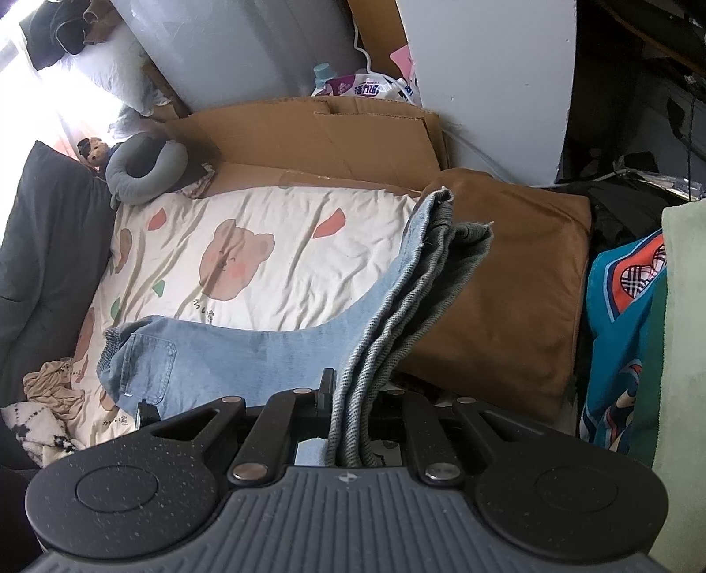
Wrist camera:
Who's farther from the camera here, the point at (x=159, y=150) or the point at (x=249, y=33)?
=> The point at (x=159, y=150) is deeper.
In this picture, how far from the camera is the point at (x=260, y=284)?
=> I'd estimate 65.0 cm.
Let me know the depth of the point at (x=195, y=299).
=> Around 68.7 cm.
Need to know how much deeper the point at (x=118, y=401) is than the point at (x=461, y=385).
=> The point at (x=118, y=401) is 21.0 cm farther back.
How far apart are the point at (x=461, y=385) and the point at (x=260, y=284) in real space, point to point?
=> That's roughly 43.4 cm.
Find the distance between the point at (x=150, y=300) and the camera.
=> 75.2 cm, roughly.
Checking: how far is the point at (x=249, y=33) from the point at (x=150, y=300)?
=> Approximately 69.5 cm.
